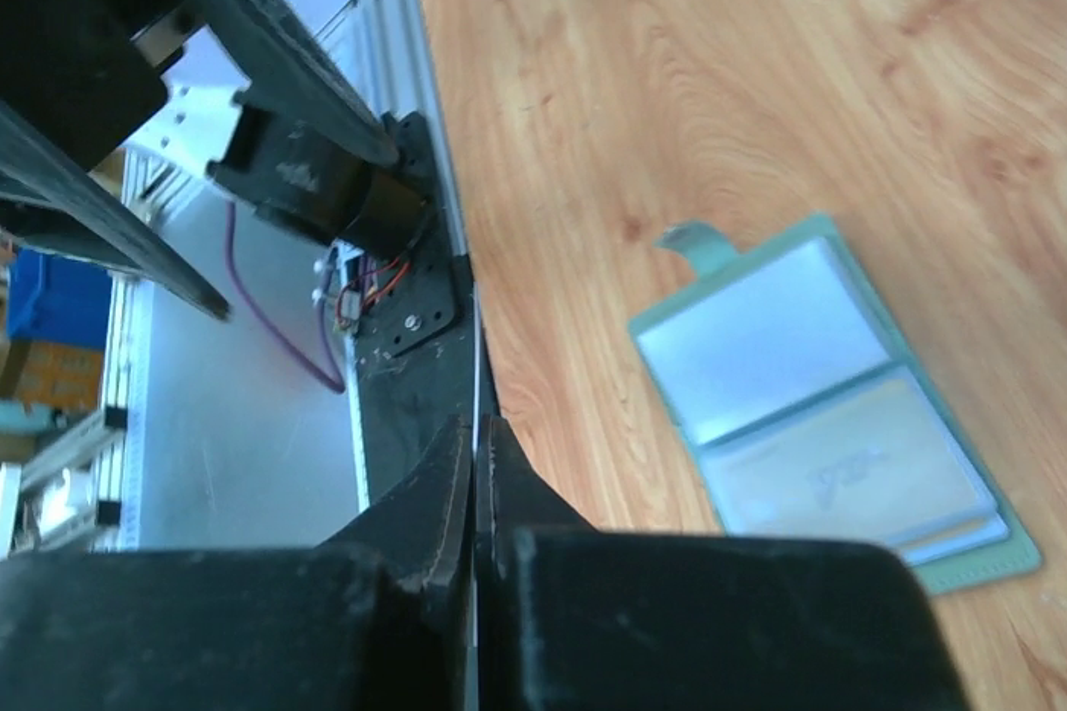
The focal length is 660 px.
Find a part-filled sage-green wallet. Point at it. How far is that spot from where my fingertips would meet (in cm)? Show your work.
Where the fingertips would meet: pixel (448, 430), depth ≈ 14.9 cm
Part-filled sage-green wallet: pixel (828, 445), depth ≈ 27.2 cm
Ahead = object depth − fingertip depth = 27.2 − 14.9 = 12.3 cm
Right of the fingertips ≈ 15.5 cm
Down from the fingertips ≈ 2.1 cm
Straight-line distance = √(ahead² + right² + down²) = √(12.3² + 15.5² + 2.1²) = 19.9 cm
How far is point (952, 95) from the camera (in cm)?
28.6
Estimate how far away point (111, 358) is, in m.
0.831
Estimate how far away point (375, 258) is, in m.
0.489
